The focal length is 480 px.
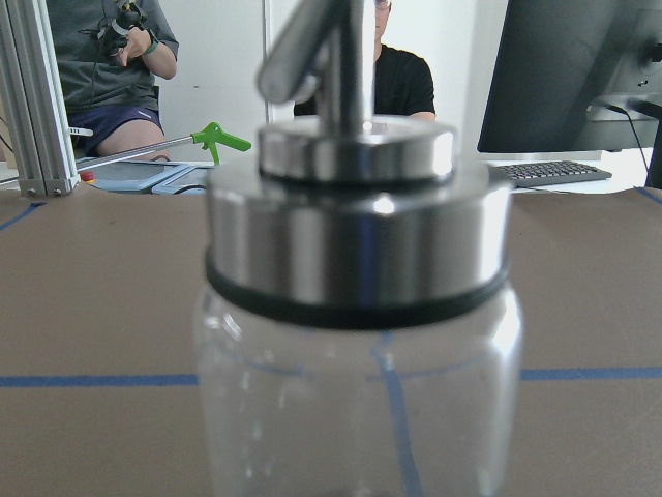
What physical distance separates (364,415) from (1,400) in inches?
8.08

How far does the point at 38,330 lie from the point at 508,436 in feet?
1.03

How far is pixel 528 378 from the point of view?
0.29 meters

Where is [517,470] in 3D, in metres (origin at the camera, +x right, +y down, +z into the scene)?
(0.089, 0.107, 0.229)

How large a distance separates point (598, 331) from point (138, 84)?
1.60m

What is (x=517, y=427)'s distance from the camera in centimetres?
25.5

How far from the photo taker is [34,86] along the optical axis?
56.8 centimetres

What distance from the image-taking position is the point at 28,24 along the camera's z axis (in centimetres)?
54.3

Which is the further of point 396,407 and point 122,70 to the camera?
point 122,70

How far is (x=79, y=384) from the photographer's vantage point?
28.4 centimetres

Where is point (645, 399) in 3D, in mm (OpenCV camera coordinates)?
(182, 88, 277)

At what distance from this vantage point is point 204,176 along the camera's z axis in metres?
1.04

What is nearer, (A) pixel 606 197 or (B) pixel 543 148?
(A) pixel 606 197

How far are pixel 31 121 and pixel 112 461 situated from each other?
1.668ft

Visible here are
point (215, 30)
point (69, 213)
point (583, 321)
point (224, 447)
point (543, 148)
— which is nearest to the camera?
point (224, 447)

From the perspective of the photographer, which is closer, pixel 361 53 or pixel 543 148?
pixel 361 53

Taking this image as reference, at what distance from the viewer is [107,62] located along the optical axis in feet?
4.94

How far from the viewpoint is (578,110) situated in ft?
2.49

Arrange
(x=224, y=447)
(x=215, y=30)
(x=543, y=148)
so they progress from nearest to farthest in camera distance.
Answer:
1. (x=224, y=447)
2. (x=543, y=148)
3. (x=215, y=30)

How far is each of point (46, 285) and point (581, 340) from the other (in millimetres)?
421

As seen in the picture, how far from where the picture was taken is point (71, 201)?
0.61 metres

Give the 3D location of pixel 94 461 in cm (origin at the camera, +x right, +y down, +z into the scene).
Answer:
(-11.5, 10.4, 23.1)

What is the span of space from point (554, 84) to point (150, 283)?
0.65m
